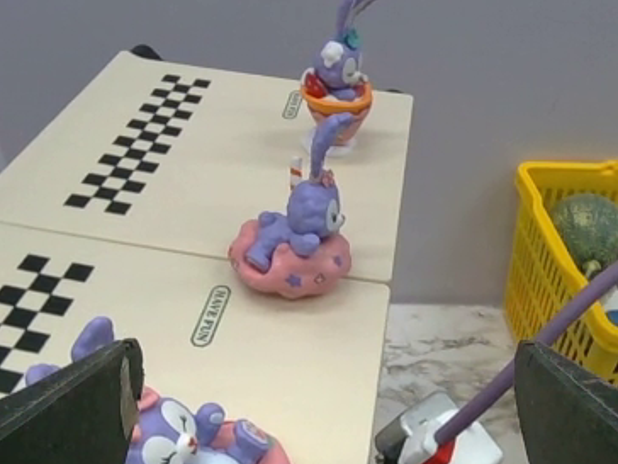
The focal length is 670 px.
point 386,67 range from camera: 30.4 inches
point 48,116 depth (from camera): 30.9 inches
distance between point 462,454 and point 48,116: 25.8 inches
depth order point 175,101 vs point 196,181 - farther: point 175,101
